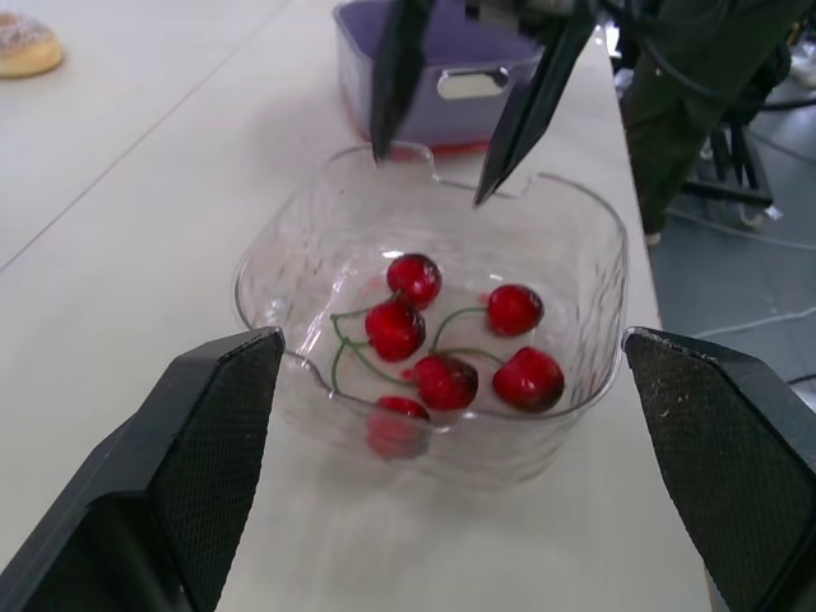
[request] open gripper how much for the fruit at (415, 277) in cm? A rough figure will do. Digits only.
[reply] 3
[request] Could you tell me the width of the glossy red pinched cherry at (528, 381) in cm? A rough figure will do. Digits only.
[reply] 3
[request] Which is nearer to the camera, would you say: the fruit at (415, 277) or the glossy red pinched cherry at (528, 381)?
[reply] glossy red pinched cherry
